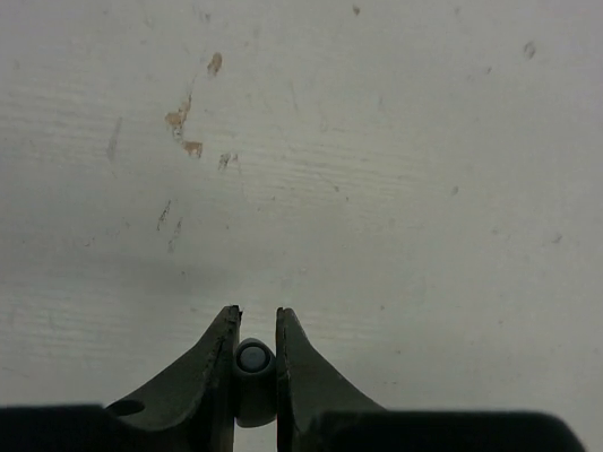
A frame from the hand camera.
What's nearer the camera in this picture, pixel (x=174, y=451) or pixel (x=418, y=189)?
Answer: pixel (x=174, y=451)
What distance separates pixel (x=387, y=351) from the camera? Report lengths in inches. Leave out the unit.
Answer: 9.2
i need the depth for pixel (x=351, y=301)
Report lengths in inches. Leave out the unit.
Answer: 8.8
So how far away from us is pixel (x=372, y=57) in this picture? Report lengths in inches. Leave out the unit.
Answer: 8.3
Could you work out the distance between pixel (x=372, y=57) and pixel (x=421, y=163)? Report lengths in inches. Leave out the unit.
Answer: 2.2
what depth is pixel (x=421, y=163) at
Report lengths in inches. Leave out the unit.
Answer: 8.9
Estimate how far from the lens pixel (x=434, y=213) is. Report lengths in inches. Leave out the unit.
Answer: 9.1
